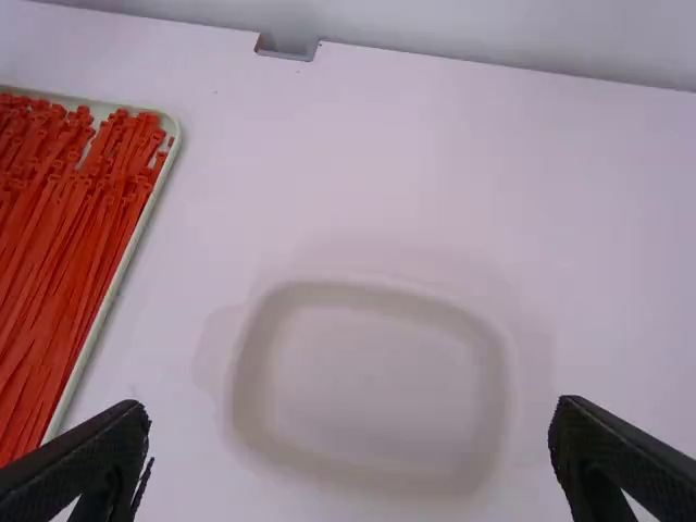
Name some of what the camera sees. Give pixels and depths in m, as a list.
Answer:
- dish (370, 381): 0.317 m

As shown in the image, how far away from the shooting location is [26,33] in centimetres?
46.5

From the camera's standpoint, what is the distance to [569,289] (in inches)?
13.38

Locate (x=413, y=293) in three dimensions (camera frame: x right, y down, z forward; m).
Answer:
(0.046, 0.019, 0.309)

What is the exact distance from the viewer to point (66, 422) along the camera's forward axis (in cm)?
31.5

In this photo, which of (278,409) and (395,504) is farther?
(278,409)

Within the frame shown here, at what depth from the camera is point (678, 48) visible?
39.0 centimetres

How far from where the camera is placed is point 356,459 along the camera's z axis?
11.70 inches

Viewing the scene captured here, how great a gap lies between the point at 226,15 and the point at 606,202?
432mm

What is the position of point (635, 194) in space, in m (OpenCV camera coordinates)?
(0.250, -0.063, 0.369)

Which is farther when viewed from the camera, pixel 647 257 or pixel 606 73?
pixel 606 73

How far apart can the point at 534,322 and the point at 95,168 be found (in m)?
0.399

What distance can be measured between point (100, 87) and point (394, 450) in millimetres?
447

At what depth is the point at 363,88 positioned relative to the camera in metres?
0.424

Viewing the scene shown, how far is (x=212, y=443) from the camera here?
1.010 feet

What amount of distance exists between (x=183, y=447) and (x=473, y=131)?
0.363 m

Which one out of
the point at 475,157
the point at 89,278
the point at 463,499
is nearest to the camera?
the point at 463,499

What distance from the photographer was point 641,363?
1.038 ft
